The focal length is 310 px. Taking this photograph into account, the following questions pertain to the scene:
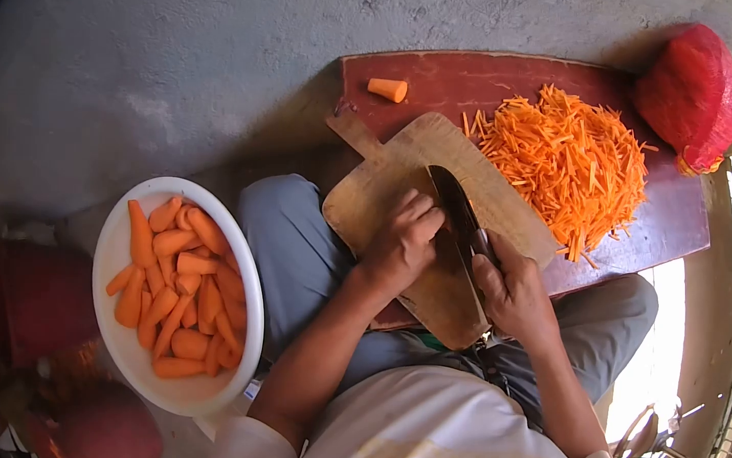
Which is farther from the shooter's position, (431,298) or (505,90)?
(505,90)

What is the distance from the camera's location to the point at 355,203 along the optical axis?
1.411ft

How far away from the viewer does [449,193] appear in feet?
1.39

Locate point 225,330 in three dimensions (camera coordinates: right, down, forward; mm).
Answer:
(-223, 152, 432)

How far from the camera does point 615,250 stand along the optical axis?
17.29 inches

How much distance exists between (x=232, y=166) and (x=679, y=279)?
1.82 meters

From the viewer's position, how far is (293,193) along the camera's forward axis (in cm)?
41.4

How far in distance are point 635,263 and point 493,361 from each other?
0.35 metres

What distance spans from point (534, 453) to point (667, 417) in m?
1.42

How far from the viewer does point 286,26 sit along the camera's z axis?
38.8 centimetres

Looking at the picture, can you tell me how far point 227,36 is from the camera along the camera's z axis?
1.235 feet

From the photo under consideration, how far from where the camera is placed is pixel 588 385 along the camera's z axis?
1.147 ft

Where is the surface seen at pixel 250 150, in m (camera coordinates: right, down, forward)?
(-0.337, -0.222, 0.840)

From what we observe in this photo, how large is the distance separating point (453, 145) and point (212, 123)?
0.55 meters

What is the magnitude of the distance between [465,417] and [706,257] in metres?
1.66

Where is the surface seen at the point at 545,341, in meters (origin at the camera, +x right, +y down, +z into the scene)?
(0.191, 0.124, 0.284)

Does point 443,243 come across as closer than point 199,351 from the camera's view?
Yes

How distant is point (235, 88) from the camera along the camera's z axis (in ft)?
1.75

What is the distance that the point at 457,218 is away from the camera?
42.2 cm

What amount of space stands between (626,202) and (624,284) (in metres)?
0.15
